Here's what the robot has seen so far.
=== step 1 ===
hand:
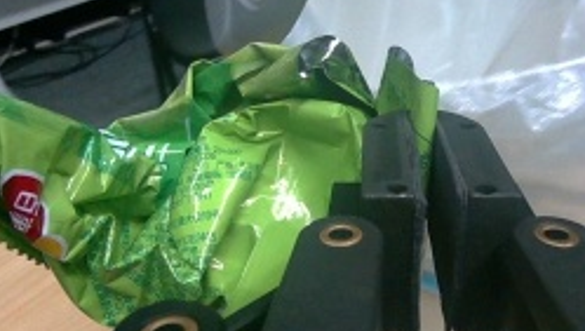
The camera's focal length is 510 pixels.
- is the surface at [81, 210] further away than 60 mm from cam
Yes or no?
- yes
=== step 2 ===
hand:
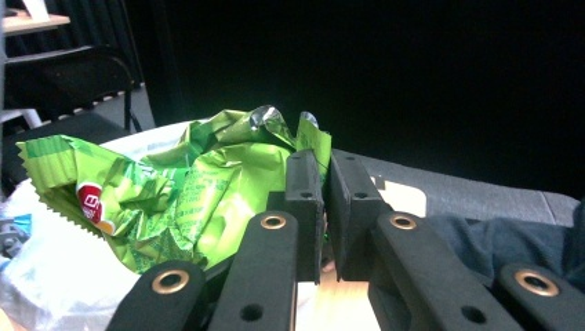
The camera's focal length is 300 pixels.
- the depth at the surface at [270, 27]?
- about 1250 mm
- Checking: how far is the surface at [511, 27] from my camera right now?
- about 1011 mm
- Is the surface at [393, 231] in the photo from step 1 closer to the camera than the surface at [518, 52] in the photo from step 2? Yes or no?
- yes
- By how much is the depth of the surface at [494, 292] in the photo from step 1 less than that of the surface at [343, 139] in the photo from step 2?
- 1376 mm
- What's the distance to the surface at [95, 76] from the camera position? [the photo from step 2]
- about 910 mm
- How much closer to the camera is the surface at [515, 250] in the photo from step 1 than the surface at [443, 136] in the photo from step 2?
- 1233 mm
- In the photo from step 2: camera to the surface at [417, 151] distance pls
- about 1377 mm
